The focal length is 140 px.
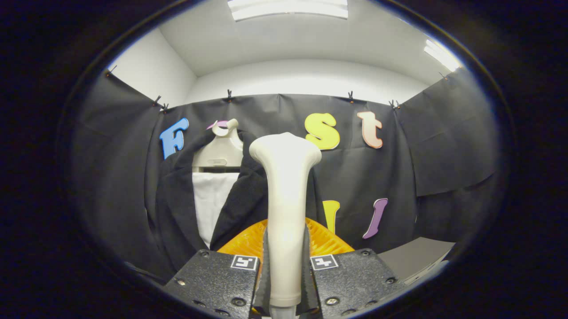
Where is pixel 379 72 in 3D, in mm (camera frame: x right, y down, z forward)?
(1022, -1142, 1009)

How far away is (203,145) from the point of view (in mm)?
302

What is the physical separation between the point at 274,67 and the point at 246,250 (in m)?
1.678

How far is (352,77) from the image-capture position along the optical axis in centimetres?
103.0

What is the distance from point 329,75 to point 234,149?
1.302 m

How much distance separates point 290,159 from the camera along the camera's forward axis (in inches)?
5.81

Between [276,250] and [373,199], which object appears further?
[373,199]

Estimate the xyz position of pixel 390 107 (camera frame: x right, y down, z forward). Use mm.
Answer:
(800, -486, 822)

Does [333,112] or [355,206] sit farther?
[333,112]

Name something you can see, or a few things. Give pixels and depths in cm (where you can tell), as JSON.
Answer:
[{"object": "garment steamer", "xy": [286, 212], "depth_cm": 11.3}, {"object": "white panel", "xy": [211, 199], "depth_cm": 24.5}, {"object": "ceiling light", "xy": [289, 9]}, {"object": "pale hanger", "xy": [219, 153]}, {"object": "dark jacket", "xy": [177, 208], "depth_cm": 21.0}]

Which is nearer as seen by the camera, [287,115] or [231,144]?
[231,144]

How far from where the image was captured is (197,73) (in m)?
1.293

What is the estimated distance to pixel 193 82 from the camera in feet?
4.321

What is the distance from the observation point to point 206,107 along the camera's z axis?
0.775m

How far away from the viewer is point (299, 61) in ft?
3.905

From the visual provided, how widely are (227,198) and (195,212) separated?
0.301ft

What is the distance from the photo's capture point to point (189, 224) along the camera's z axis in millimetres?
204

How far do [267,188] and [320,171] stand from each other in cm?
47.3
